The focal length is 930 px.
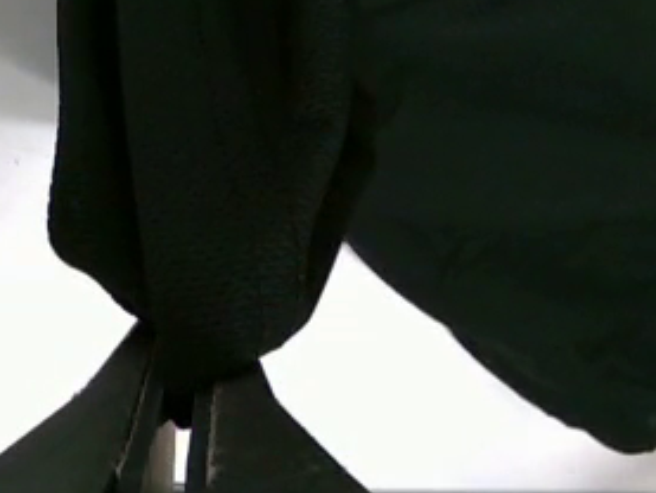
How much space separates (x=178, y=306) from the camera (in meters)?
0.129

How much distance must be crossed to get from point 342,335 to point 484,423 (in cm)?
13.5

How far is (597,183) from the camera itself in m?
0.300

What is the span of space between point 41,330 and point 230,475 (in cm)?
20.6

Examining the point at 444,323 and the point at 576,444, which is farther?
the point at 576,444

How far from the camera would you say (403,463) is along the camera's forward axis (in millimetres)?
451

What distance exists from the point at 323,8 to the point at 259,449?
0.117 metres

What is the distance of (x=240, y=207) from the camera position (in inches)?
5.40

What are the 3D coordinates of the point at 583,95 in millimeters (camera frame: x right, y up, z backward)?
(72, 43, -272)

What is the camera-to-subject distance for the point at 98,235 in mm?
146

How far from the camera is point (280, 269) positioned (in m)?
0.134

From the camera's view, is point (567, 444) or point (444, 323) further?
point (567, 444)

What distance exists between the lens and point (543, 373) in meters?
0.383

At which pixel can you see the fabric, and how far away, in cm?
(434, 15), 22.8 cm

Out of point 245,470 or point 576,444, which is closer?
point 245,470

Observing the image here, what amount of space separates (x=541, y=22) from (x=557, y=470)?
1.149ft

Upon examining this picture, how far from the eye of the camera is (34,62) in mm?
202

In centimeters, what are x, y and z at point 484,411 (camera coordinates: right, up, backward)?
(7.0, -7.5, -43.6)
